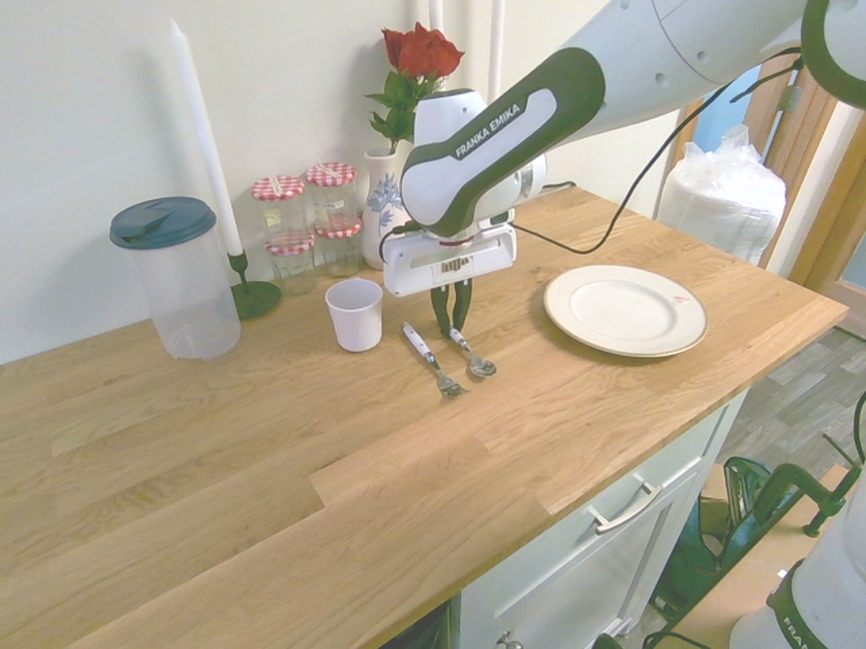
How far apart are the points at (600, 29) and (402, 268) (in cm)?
37.8
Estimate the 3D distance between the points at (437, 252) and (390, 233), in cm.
7.2
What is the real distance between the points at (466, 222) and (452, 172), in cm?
5.9
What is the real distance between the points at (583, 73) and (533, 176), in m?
0.188
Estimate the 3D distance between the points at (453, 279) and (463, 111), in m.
0.233
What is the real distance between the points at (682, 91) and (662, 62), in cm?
3.1
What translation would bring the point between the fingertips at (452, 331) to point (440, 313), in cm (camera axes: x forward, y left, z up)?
-4.3, 2.0, 2.9
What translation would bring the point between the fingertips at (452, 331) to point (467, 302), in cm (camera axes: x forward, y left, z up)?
-3.0, -2.1, 4.5
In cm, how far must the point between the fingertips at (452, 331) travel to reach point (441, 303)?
6.8
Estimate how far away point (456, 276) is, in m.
0.754
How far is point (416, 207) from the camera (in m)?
0.557
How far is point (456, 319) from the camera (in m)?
0.820
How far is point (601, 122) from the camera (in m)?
0.431
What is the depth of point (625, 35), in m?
0.396
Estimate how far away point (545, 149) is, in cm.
45.9
